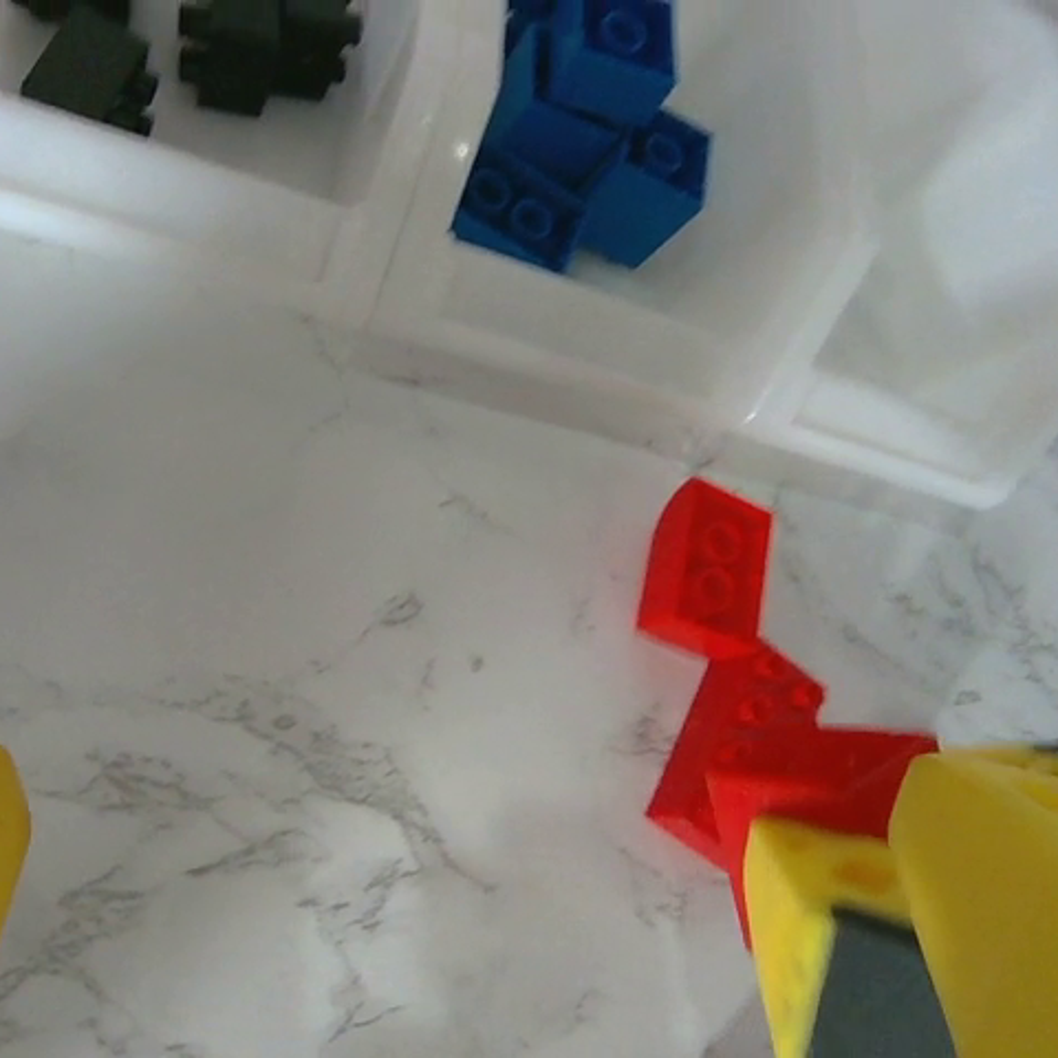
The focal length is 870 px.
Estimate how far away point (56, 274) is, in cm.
23.0
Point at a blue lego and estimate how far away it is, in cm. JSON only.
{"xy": [611, 45], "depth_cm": 24.3}
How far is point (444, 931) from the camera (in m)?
0.223
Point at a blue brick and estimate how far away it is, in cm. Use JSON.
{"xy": [644, 197], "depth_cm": 27.0}
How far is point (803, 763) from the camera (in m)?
0.168
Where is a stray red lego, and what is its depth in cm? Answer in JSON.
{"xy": [704, 585], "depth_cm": 25.9}
